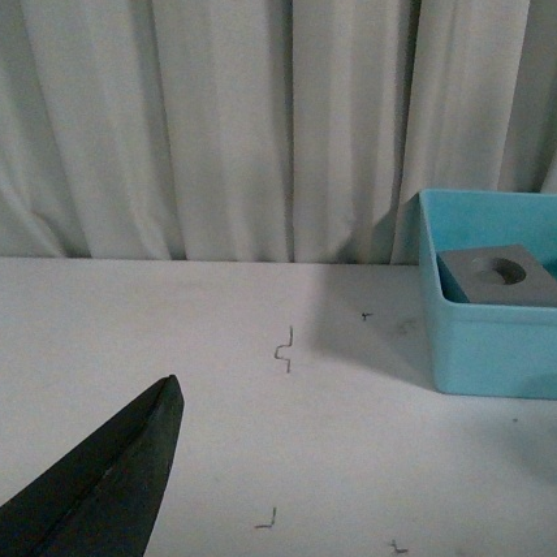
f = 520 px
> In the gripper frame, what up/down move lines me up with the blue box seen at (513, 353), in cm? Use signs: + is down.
19.6
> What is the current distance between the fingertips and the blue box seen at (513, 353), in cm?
34.8
